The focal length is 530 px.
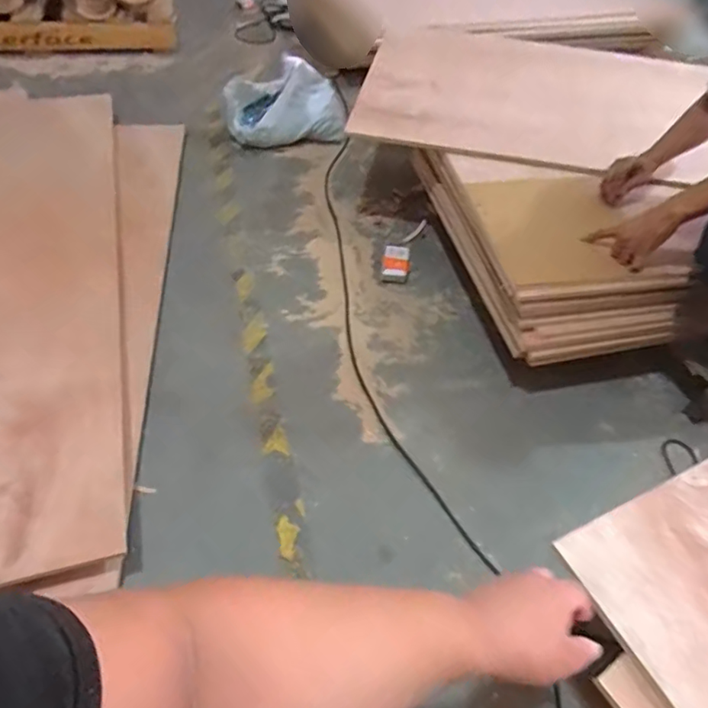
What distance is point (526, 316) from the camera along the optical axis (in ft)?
3.46

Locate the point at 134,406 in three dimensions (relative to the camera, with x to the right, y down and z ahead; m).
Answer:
(-0.437, 0.104, 1.065)

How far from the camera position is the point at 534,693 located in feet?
2.68

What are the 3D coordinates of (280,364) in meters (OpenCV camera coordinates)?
(-0.168, 0.023, 1.217)

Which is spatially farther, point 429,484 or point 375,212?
point 375,212

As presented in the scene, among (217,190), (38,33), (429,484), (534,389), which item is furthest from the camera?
(38,33)

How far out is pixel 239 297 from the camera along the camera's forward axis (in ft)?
4.36

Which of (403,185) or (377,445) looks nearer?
(377,445)

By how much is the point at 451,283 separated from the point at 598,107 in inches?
28.66

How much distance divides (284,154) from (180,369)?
0.92 metres

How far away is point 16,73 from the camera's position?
2032 mm

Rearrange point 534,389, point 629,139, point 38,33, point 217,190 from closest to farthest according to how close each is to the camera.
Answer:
point 534,389
point 629,139
point 217,190
point 38,33

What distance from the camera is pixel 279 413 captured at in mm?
1124

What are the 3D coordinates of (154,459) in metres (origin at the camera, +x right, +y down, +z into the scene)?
(-0.393, 0.208, 1.052)

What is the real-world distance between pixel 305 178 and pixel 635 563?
1441mm

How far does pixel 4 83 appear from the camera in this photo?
6.779 ft

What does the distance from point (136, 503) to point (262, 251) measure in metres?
0.75

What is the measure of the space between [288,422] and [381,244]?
633 millimetres

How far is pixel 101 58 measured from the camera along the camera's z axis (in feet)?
7.15

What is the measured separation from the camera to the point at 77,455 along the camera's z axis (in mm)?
988

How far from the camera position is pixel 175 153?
1742 millimetres

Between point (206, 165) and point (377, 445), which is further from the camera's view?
point (206, 165)

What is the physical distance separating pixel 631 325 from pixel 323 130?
1.21 metres
